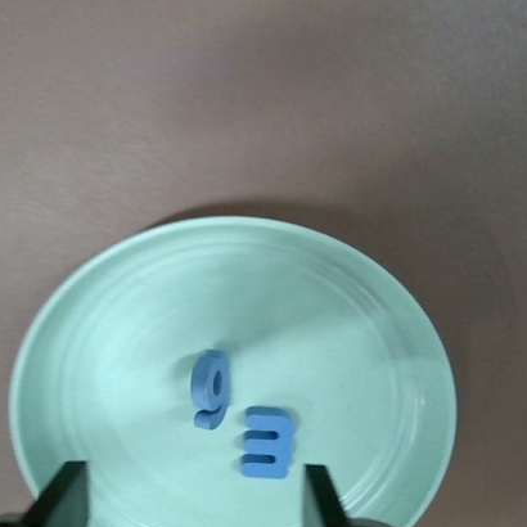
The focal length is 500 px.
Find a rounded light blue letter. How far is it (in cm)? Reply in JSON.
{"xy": [211, 388], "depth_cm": 22.3}
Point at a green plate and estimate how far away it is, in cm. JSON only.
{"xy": [95, 369], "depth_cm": 23.9}
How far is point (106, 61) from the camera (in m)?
0.20
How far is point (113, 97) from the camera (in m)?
0.20
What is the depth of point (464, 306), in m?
0.23
